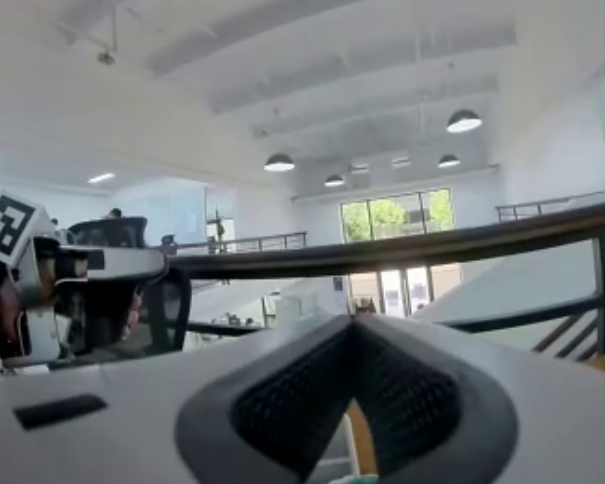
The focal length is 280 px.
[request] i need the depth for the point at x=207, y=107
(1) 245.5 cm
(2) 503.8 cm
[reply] (2)
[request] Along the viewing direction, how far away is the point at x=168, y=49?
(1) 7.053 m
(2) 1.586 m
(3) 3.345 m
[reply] (3)
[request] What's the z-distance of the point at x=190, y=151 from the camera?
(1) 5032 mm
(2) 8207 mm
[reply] (1)
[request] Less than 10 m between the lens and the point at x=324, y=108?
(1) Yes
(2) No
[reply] (1)
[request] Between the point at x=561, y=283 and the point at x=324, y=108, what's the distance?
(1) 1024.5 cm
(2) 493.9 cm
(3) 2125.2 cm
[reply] (2)
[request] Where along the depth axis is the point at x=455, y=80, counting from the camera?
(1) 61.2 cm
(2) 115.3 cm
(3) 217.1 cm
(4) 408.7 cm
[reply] (4)
